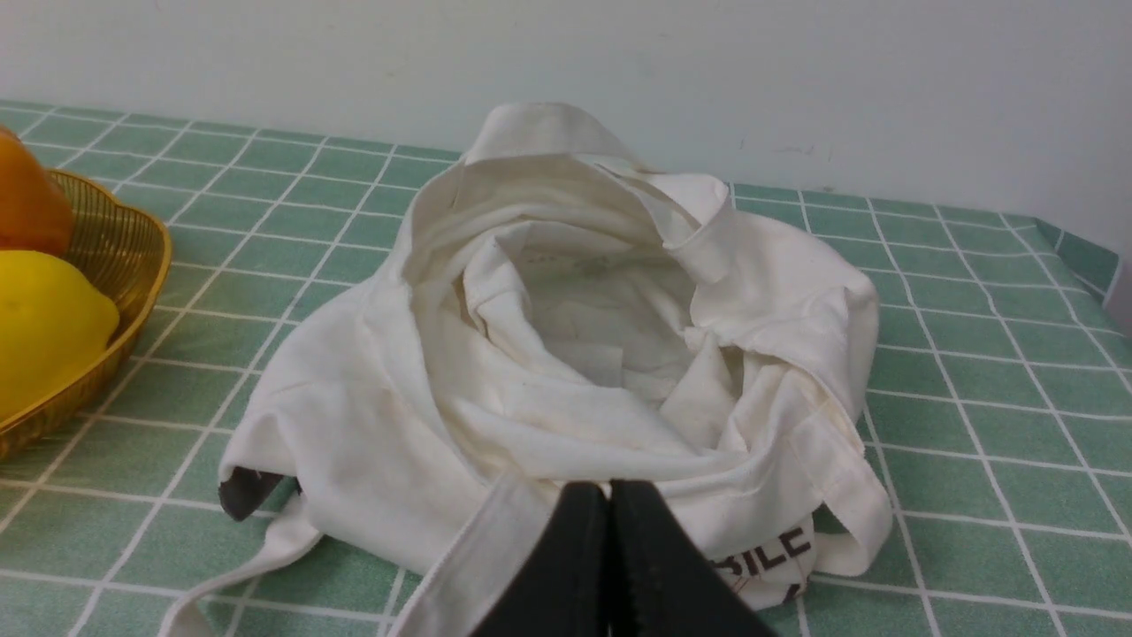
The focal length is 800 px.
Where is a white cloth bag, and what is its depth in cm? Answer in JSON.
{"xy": [599, 330], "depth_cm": 37.5}
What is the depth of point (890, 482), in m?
0.35
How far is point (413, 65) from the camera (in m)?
0.52
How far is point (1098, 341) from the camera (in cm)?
45.6
